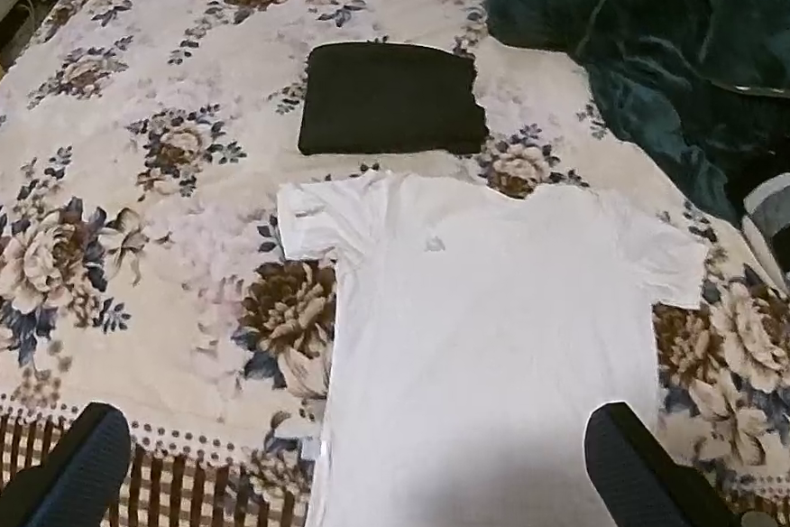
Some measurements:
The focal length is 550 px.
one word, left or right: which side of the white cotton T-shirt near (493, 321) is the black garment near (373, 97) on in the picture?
left
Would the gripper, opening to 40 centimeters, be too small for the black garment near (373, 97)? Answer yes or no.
no
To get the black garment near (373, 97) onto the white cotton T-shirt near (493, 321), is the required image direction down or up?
down
